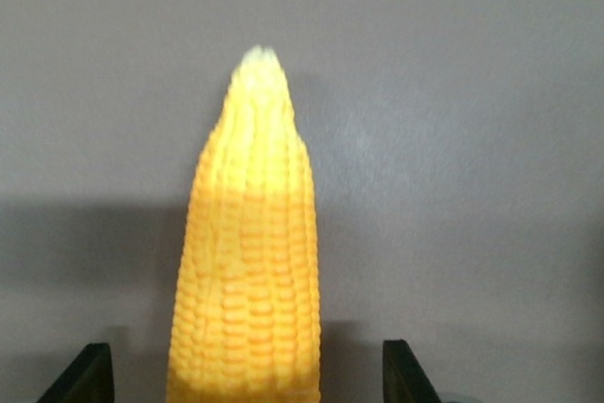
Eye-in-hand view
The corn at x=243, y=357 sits 1.3 inches from the gripper's fingertips.
